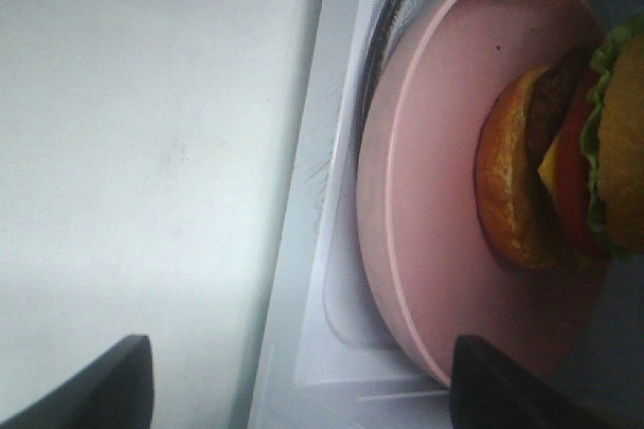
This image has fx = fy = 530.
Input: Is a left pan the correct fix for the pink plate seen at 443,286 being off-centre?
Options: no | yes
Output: no
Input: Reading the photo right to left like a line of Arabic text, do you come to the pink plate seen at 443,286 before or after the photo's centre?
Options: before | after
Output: before
